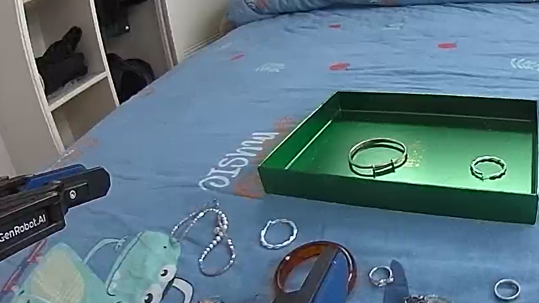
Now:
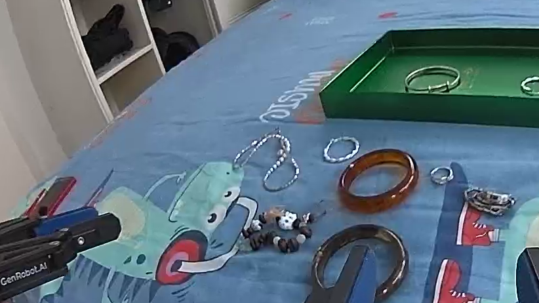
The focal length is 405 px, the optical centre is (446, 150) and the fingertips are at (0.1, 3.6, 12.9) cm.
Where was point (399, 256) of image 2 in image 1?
out of view
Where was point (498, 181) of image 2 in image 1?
[441, 286]
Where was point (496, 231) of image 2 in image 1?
out of view
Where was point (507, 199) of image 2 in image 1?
out of view
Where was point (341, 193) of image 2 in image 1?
[276, 288]
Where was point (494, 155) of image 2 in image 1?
[438, 253]
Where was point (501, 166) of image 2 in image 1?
[444, 268]
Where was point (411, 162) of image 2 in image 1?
[349, 259]
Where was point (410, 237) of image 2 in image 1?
out of view
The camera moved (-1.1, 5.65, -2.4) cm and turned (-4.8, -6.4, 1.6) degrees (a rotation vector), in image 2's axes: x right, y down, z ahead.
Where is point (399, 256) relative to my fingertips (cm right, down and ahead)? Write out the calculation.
Same point in image 1: out of view, so can't triangulate
Estimated depth ~ 28.9 cm
Right of the camera ~ -3.4 cm
Down from the camera ~ 7.8 cm
From the fingertips = (right, down, depth) - fingertips = (-3.4, 7.8, 28.9) - (0.1, 3.6, 12.9) = (-3.5, 4.2, 16.0) cm
Between the fingers? no
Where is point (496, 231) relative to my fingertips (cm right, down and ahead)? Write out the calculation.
Same point in image 1: out of view, so can't triangulate
Estimated depth ~ 30.3 cm
Right of the camera ~ 3.8 cm
Down from the camera ~ 6.2 cm
From the fingertips = (right, down, depth) - fingertips = (3.8, 6.2, 30.3) - (0.1, 3.6, 12.9) = (3.7, 2.6, 17.4) cm
Between the fingers? no
